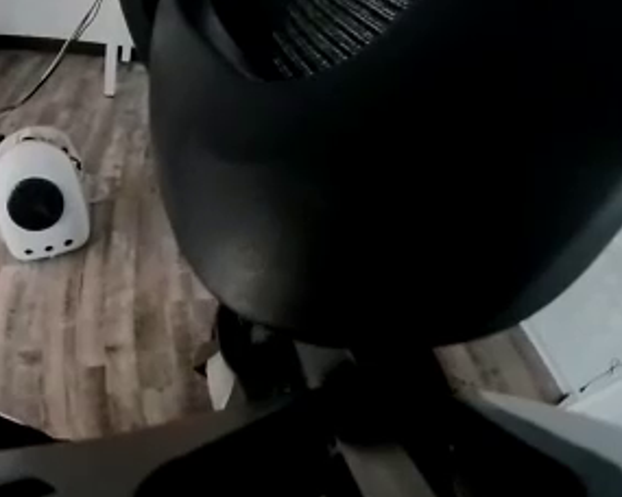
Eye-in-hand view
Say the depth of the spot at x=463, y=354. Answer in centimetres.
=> 147.4 cm or so.
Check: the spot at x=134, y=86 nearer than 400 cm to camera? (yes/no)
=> Yes.
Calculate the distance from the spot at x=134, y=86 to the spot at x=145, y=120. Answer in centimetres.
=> 43.6 cm or so.
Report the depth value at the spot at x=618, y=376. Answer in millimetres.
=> Its depth is about 967 mm.
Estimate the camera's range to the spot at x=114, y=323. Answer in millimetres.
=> About 1116 mm from the camera.
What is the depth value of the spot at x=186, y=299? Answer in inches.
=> 50.0 in, roughly.
